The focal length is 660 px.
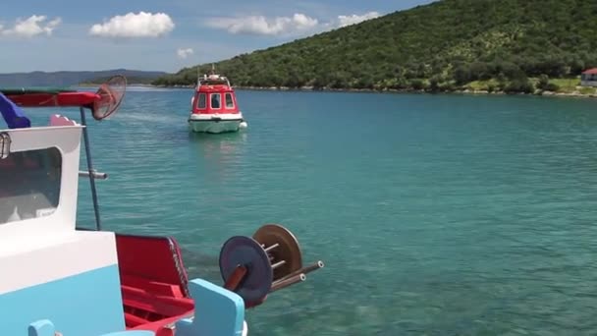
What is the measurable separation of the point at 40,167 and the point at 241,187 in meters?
19.1

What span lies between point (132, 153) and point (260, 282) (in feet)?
101

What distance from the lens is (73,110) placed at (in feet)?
234

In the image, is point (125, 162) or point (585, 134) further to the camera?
point (585, 134)

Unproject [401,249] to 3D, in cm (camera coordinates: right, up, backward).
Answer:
(247, -195, -1579)

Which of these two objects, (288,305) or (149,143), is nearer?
(288,305)

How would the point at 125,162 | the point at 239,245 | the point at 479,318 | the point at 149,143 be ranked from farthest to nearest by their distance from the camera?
the point at 149,143, the point at 125,162, the point at 479,318, the point at 239,245

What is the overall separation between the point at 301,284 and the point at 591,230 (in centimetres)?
895

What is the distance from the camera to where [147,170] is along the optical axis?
98.4ft

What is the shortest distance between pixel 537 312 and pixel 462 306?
128 cm

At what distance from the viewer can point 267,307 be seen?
11609mm

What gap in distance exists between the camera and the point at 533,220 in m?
18.8

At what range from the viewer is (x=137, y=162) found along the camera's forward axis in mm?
32750

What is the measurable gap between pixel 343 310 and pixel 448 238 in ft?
20.0

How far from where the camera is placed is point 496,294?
12469mm

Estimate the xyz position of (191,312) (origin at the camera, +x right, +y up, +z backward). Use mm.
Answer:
(-1249, -1698, -7691)

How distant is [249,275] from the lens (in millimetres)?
7582

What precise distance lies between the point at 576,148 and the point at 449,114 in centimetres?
3591

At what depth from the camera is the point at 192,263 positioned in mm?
14250

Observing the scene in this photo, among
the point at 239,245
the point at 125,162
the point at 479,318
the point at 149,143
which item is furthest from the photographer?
the point at 149,143

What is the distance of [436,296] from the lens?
1218cm

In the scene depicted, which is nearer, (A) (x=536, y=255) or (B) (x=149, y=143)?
(A) (x=536, y=255)

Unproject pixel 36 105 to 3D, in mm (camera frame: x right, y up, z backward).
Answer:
(-3142, 749, -7879)
